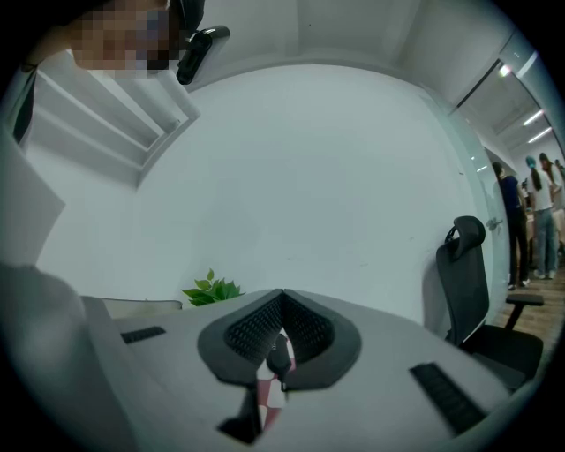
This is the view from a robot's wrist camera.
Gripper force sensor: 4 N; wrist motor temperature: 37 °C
Question: Estimate the camera's range to pixel (398, 195).
Answer: about 48.8 cm

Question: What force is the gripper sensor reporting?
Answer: 4 N

Question: Need depth of pixel (282, 242) from the camera.
Answer: about 49.8 cm

Question: From this vantage point, how far off is the wall at (291, 176)?
Answer: about 54.1 cm

Question: What's nearer the camera in this picture, pixel (336, 139) or pixel (300, 275)?
Answer: pixel (300, 275)

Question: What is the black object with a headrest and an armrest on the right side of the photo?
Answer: An office chair

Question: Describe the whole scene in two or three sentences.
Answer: A wide fisheye view shows a room with a large pale wall, a light grey surface in front, and a dark gripper at the bottom. A black office chair stands on the right, and some green leaves show near the lower left. Several people are standing in the area beyond a glass panel at the far right, and part of a person with a blurred-out face is at the top left.

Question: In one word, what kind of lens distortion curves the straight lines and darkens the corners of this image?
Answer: Fisheye

